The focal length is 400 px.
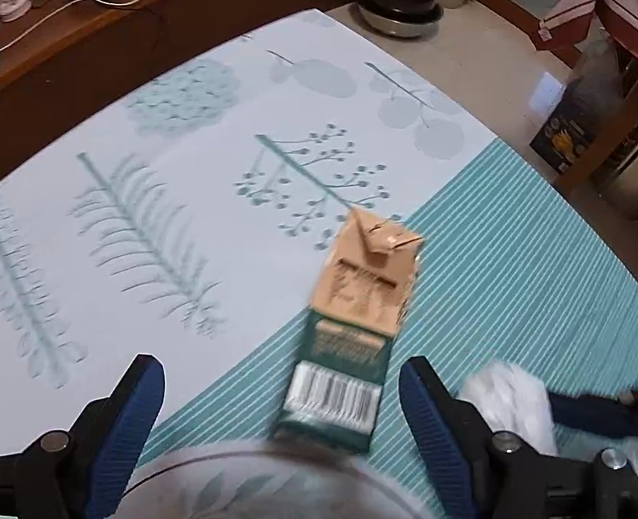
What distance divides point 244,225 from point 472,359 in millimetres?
144

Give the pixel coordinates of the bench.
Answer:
(46, 246)

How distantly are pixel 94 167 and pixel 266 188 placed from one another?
0.116m

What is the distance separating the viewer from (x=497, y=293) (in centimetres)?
21.3

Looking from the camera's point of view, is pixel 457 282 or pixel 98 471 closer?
pixel 98 471

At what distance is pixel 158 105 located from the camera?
250mm

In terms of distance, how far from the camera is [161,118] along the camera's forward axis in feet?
0.805

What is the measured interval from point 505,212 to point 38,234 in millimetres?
294

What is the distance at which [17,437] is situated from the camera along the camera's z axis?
0.508 feet

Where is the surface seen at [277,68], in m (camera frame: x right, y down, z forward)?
(-0.029, -0.142, 0.273)

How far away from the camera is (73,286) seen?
19.4 cm

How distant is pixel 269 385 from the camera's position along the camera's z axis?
18.5 centimetres

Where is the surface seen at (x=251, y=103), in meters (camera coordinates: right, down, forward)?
(-0.045, -0.106, 0.256)

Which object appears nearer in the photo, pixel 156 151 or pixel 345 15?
pixel 156 151

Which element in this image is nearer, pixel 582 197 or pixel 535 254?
pixel 535 254

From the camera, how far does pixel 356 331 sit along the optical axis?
0.188m

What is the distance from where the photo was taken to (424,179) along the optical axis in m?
0.241

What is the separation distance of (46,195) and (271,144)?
153mm
